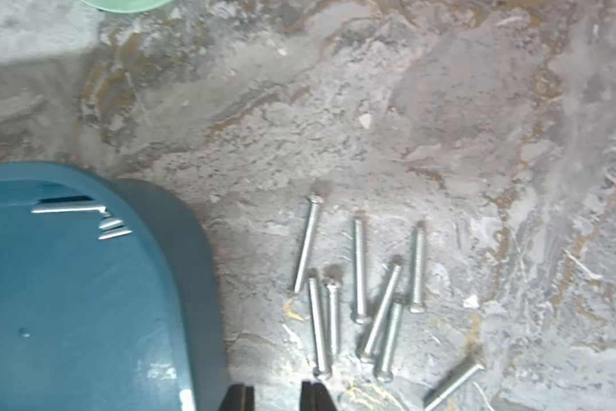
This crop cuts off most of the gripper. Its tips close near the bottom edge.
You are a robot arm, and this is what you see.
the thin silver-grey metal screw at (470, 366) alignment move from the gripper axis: 3.2 inches to the right / 2.2 inches down.
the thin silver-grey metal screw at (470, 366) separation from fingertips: 4.5 inches.
